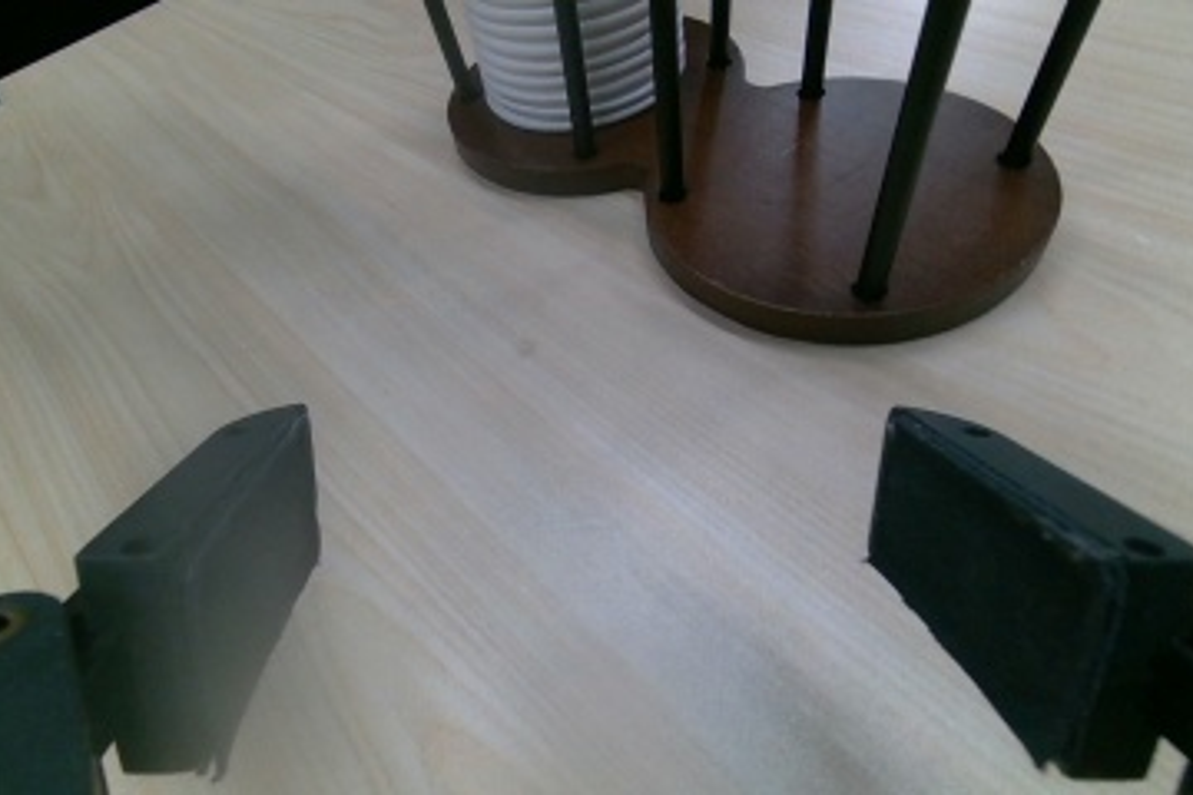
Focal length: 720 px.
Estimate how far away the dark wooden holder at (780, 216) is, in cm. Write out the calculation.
Physical span ≈ 17.3 cm
Opposite edges: (467, 163), (1053, 177)
Apparent span = √((1053 − 467)² + (177 − 163)²) = 586 px
Distance = focal length × physical span / apparent span = 720 × 17.3 / 586 = 21.3 cm
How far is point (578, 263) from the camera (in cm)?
21.7
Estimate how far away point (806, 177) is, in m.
0.206
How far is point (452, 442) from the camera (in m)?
0.184
